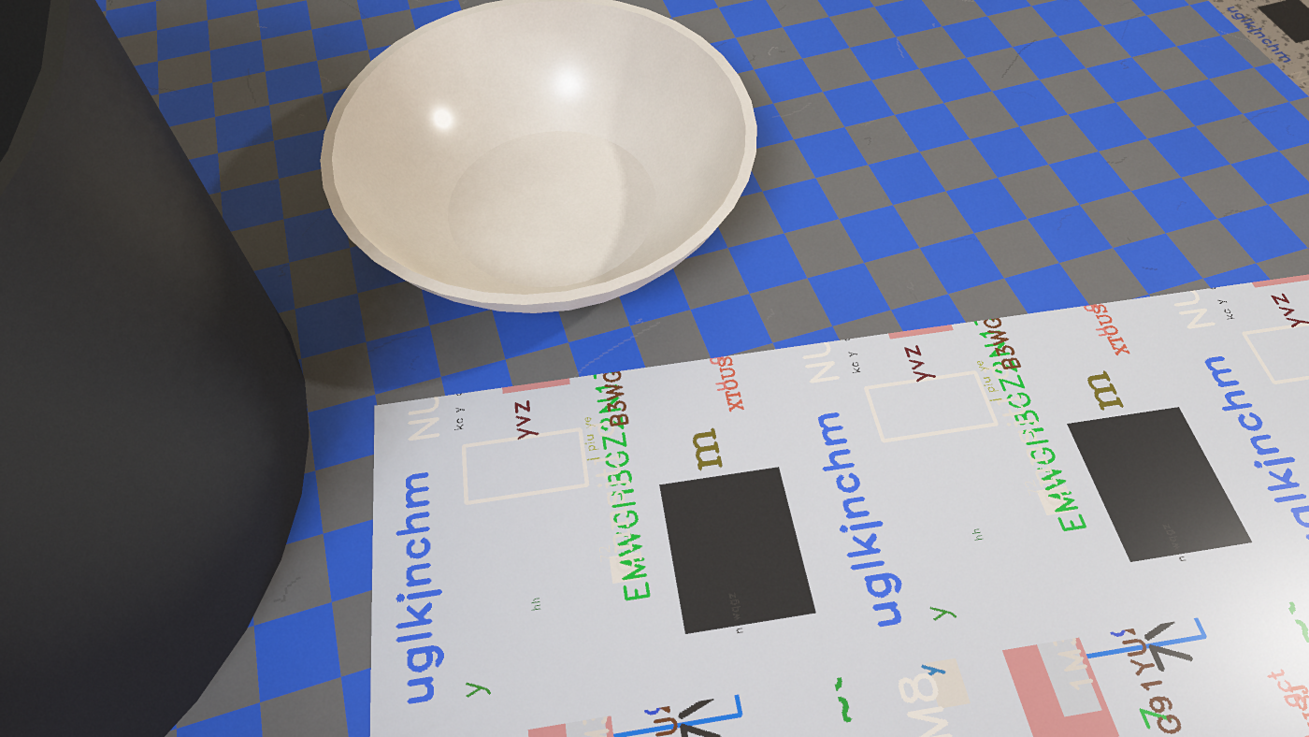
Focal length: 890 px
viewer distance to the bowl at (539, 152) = 11 inches.
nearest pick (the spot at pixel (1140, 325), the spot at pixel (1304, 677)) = The spot at pixel (1304, 677).
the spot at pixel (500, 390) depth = 9 inches.
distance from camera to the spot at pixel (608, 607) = 8 inches.
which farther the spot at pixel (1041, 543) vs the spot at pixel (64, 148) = The spot at pixel (1041, 543).
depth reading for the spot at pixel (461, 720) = 8 inches.
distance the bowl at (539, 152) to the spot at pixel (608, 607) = 6 inches.
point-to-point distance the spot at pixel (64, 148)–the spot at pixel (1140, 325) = 10 inches.
